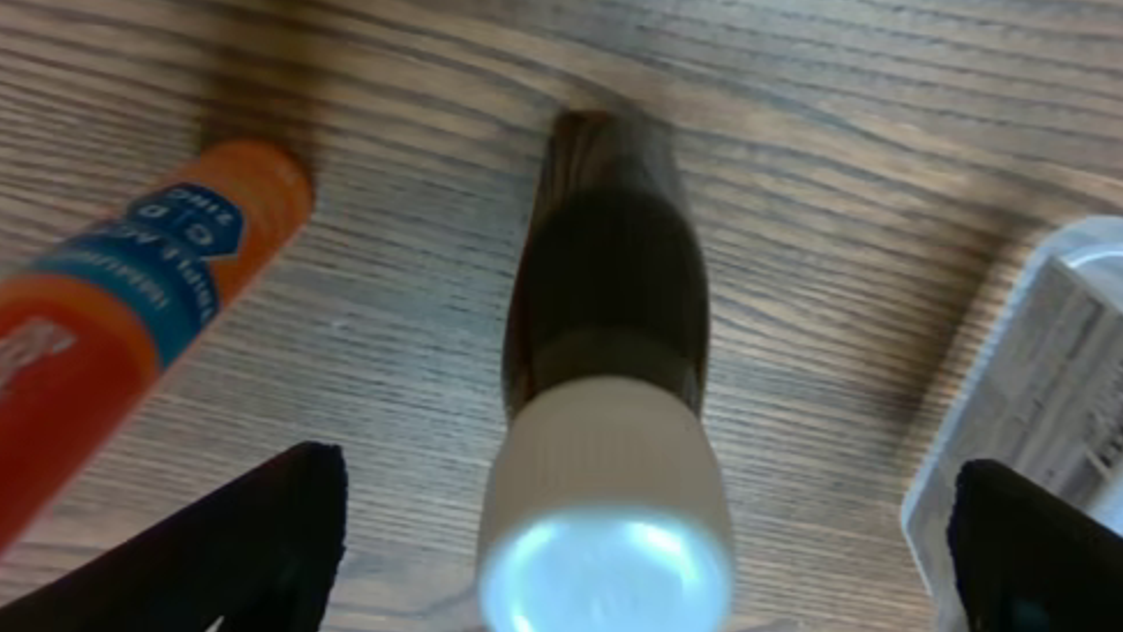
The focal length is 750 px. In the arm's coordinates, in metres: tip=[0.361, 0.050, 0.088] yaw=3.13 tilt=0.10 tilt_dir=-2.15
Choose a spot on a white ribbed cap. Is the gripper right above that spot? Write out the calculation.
White ribbed cap: at (605, 529)
Where the gripper would land: (638, 486)
Gap right in the image: about -0.004 m
Gap up in the image: about 0.009 m (measured in the arm's xy plane; from this camera angle, the point appears below the landing spot)
Image right, in the arm's axes = (cos(yaw), sin(yaw)) = (cos(3.13), sin(3.13)) = (-1.000, 0.012)
Image up, in the arm's axes = (-sin(yaw), cos(yaw)) = (-0.012, -1.000)
Move = gap right * image right + gap up * image up = -0.004 * (-1.000, 0.012) + 0.009 * (-0.012, -1.000) = (0.004, -0.009) m
Target = tip + move = (0.361, 0.050) + (0.004, -0.009) = (0.365, 0.041) m
Distance to move = sqrt(0.004^2 + (-0.009)^2) = 0.010 m
Lined up (within 0.02 m)? 0.010 < 0.02, so yes
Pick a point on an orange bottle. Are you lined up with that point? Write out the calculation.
Orange bottle: at (35, 365)
Where the gripper would land: (638, 486)
Gap right in the image: about -0.081 m
Gap up in the image: about 0.011 m
Image right, in the arm's axes = (cos(yaw), sin(yaw)) = (cos(3.13), sin(3.13)) = (-1.000, 0.012)
Image up, in the arm's axes = (-sin(yaw), cos(yaw)) = (-0.012, -1.000)
Move = gap right * image right + gap up * image up = -0.081 * (-1.000, 0.012) + 0.011 * (-0.012, -1.000) = (0.081, -0.012) m
Target = tip + move = (0.361, 0.050) + (0.081, -0.012) = (0.442, 0.038) m
Distance to move = sqrt(0.081^2 + (-0.012)^2) = 0.082 m
Lined up (within 0.02 m)? 0.082 >= 0.02, so no
